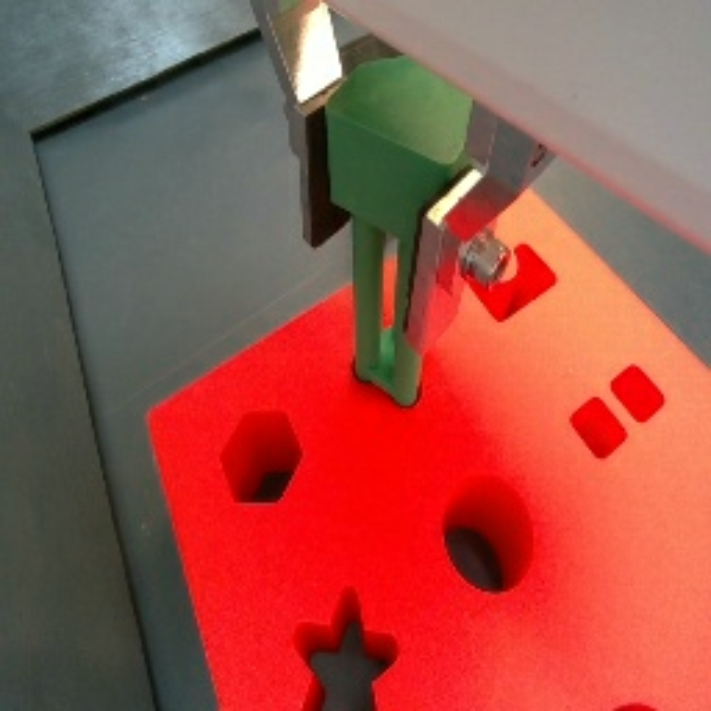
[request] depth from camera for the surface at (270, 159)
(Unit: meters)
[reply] It's roughly 0.364 meters from the lens.
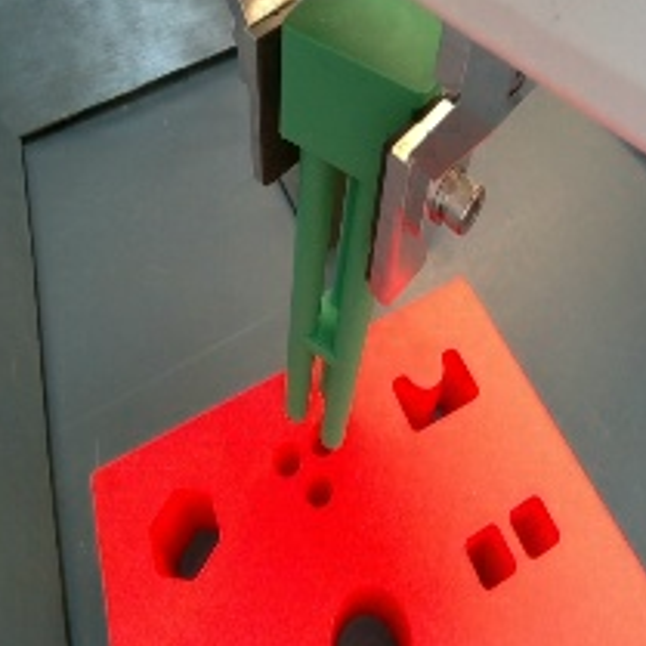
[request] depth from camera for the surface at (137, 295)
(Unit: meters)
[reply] It's roughly 0.365 meters from the lens.
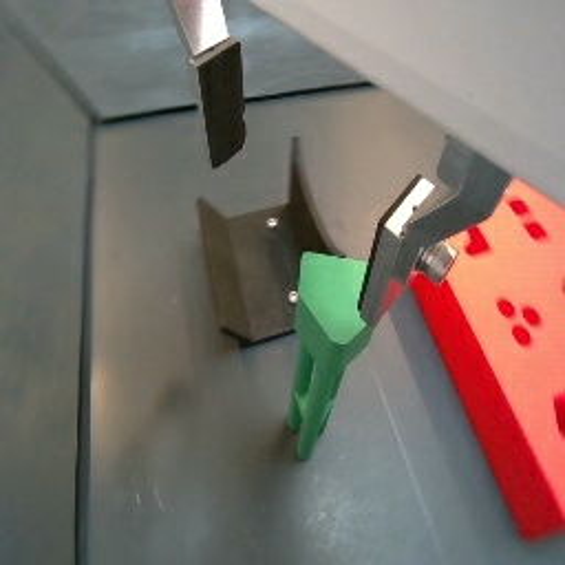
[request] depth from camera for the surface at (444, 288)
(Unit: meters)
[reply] It's roughly 0.301 meters from the lens.
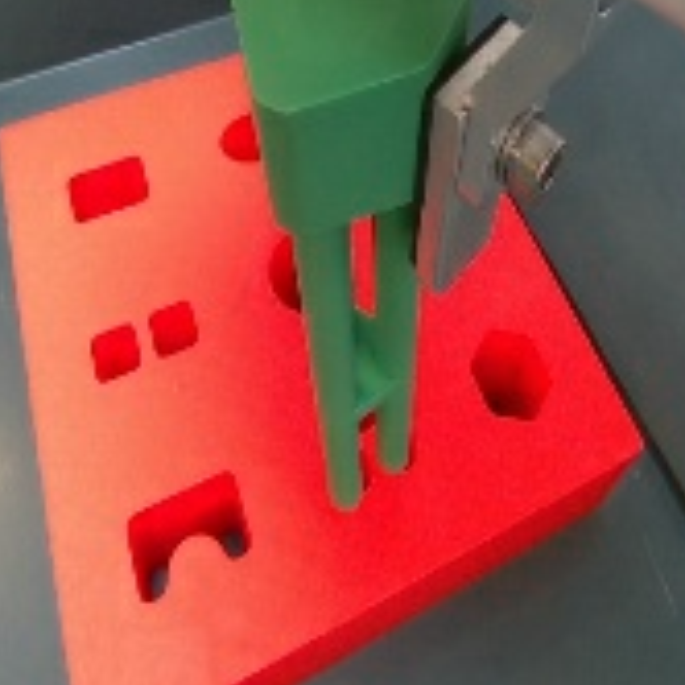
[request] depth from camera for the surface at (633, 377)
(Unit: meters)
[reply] It's roughly 0.329 meters from the lens.
